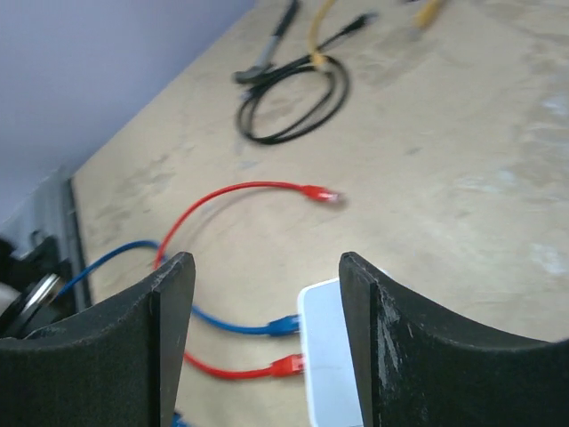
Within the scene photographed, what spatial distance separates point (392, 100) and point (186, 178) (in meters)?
0.27

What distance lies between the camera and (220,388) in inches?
12.44

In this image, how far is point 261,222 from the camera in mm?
391

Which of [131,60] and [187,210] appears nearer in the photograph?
[187,210]

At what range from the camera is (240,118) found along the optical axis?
50.4 centimetres

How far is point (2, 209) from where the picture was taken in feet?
2.30

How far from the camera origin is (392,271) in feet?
0.97

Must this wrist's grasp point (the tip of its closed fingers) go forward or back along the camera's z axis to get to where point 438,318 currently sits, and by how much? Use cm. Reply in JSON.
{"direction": "back", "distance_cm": 6.4}

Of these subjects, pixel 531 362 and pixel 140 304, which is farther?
pixel 140 304

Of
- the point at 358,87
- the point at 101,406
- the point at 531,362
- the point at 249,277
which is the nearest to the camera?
the point at 531,362

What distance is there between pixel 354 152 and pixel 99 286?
1.136ft

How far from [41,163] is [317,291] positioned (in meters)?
0.63

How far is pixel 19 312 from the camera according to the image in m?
0.21

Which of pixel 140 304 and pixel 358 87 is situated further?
pixel 358 87

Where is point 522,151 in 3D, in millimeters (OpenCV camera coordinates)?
(180, -47, 298)

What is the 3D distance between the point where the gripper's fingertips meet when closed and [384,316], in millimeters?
63

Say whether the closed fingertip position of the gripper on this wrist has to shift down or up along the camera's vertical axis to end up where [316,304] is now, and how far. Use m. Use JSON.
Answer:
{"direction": "down", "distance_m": 0.040}

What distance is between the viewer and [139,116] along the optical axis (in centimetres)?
66.6

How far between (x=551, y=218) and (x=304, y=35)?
40.0 cm

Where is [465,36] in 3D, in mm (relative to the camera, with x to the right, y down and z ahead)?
(179, -175, 389)

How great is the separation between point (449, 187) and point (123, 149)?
0.52 metres

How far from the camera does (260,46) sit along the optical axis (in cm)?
58.3

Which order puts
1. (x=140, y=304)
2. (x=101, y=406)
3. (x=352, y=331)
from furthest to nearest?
(x=352, y=331), (x=140, y=304), (x=101, y=406)

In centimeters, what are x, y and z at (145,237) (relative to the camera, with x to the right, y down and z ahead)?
(-17.3, 3.0, 47.4)

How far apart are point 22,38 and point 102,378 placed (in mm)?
692

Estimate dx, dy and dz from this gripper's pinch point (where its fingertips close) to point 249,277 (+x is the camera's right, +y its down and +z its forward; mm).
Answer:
(-26, 32, 214)

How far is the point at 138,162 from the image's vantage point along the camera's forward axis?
22.96 inches
